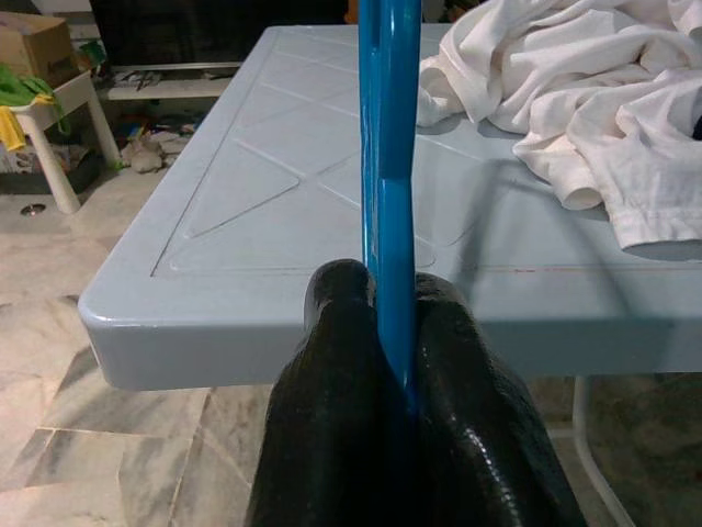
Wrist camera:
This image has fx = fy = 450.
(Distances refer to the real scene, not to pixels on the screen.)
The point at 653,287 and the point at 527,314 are 6.7 centimetres apart.
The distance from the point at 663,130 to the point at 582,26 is 9.6 centimetres.
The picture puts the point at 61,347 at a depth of 115.6 centimetres.
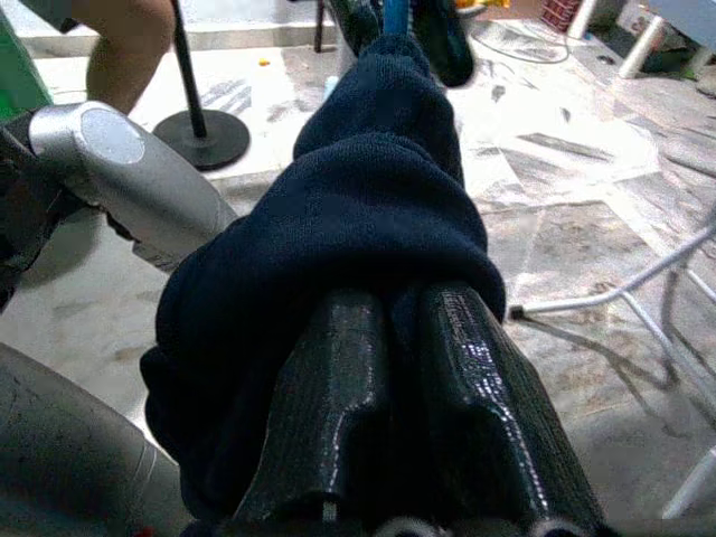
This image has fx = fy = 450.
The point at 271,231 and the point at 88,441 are 31.7 centimetres apart.
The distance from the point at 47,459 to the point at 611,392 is 107.1 centimetres.
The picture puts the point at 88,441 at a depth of 31.7 centimetres.
